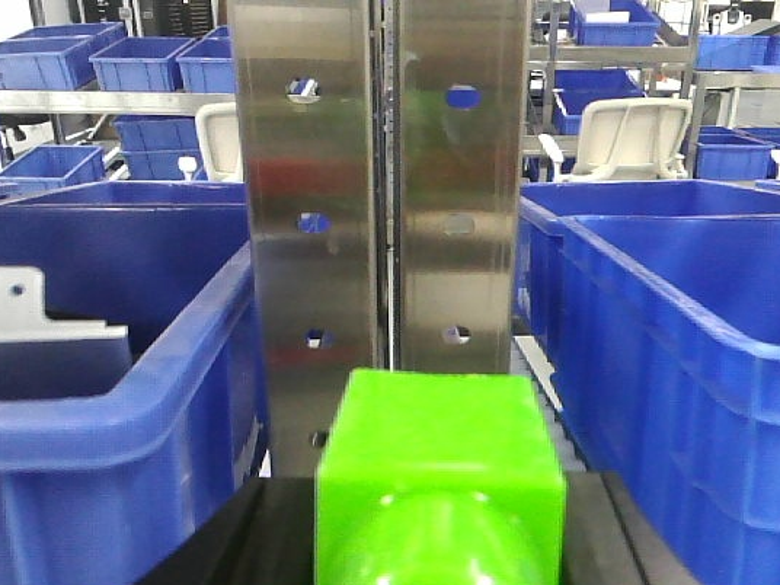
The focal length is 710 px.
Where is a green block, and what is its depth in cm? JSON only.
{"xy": [437, 559], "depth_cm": 7.9}
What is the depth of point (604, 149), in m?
1.99
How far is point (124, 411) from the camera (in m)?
0.20
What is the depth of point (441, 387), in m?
0.11
